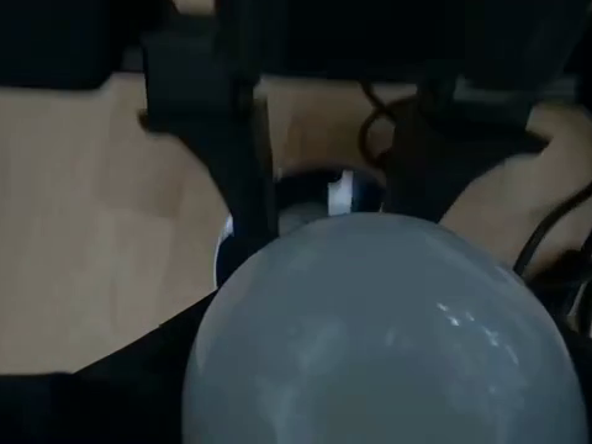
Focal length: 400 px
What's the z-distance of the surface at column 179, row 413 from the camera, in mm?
63 mm from the camera.
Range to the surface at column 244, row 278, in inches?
2.7 in or so.
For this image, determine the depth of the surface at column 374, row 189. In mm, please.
About 190 mm.
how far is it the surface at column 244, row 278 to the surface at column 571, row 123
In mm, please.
They're about 202 mm apart.
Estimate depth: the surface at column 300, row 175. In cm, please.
Looks like 19.0 cm.
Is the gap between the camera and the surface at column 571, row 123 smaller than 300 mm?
Yes
